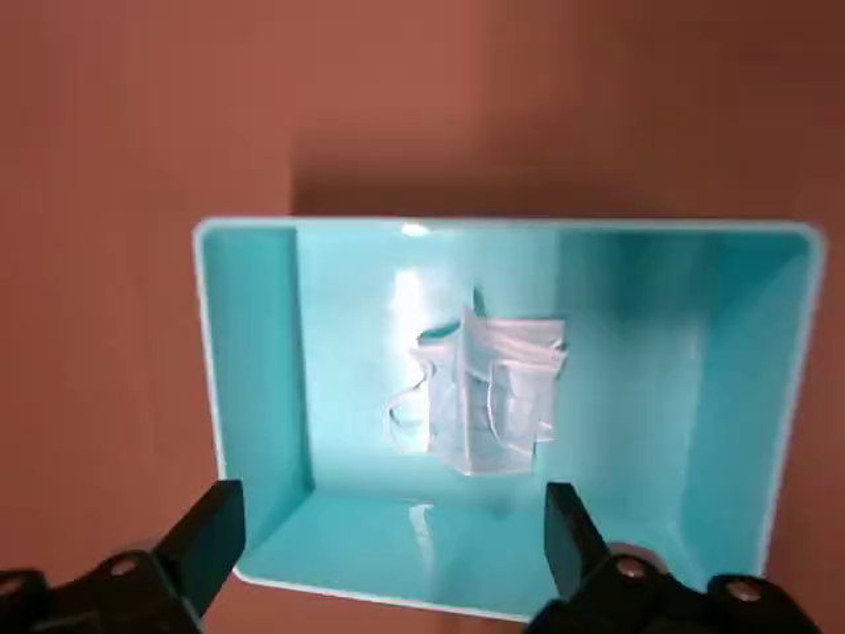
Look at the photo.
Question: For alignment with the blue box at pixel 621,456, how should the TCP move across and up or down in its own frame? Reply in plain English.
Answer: To line the gripper up with the blue box at pixel 621,456 in its own frame, it should move 149 mm to the right and 74 mm down.

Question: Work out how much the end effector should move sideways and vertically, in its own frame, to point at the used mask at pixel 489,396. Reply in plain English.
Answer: The alignment correction needed for the used mask at pixel 489,396 in the tool frame is 52 mm to the right and 31 mm down.

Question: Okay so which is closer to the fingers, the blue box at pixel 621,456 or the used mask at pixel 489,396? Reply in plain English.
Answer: Out of the blue box at pixel 621,456 and the used mask at pixel 489,396, the TCP is closer to the used mask.

